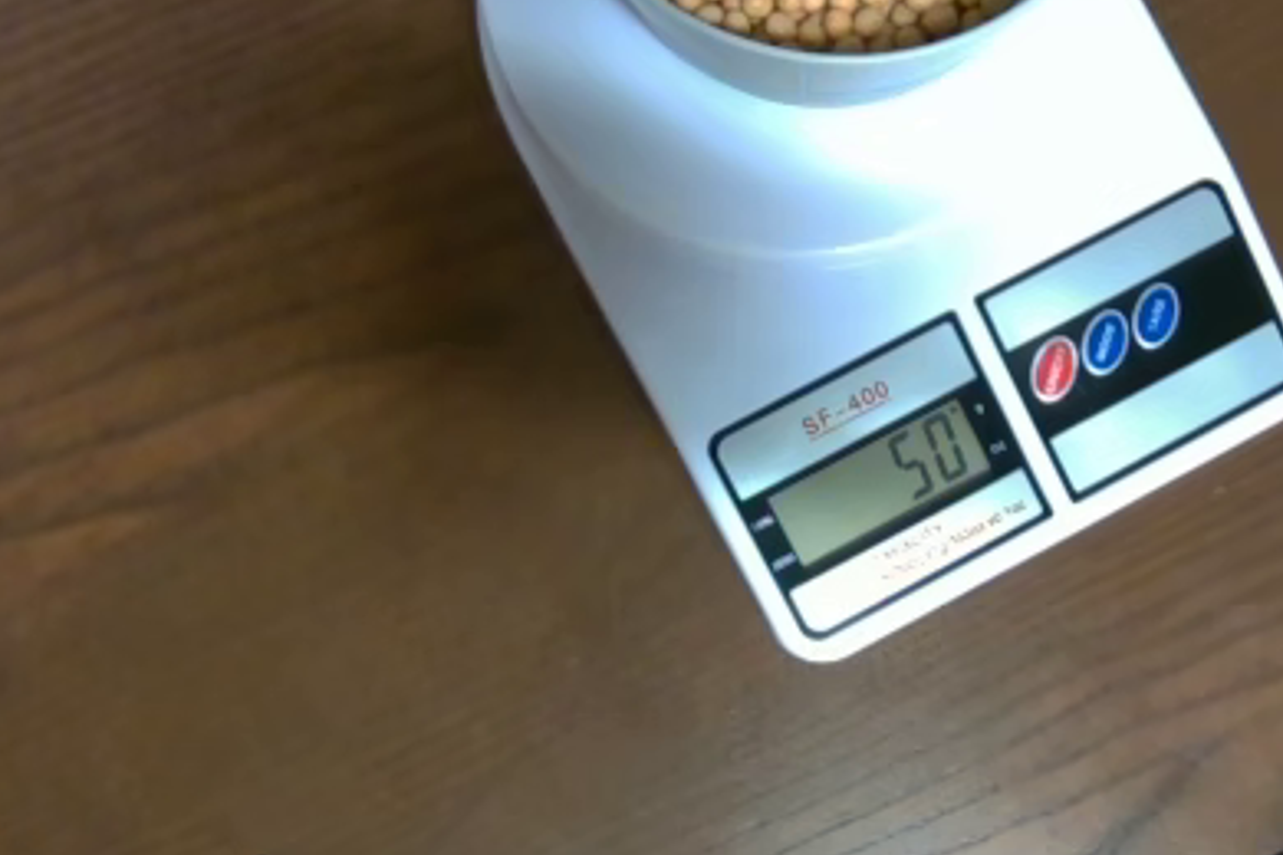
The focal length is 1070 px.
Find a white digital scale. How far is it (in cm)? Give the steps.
Pixel: (939, 287)
Endpoints: (621, 338), (1167, 48)
Size in pixels = sqrt((1167 - 621)^2 + (338 - 48)^2) = 618 px
True size ≈ 15.1 cm
Distance from the camera = focal length * true size / size in pixels = 1070 * 15.1 / 618 = 26.1 cm
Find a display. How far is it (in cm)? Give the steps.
Pixel: (926, 455)
Endpoints: (783, 531), (974, 436)
Size in pixels = sqrt((974 - 783)^2 + (531 - 436)^2) = 213 px
True size ≈ 5.2 cm
Distance from the camera = focal length * true size / size in pixels = 1070 * 5.2 / 213 = 26.1 cm
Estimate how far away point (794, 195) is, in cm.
23.7
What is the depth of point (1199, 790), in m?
0.276
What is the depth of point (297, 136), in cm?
27.1
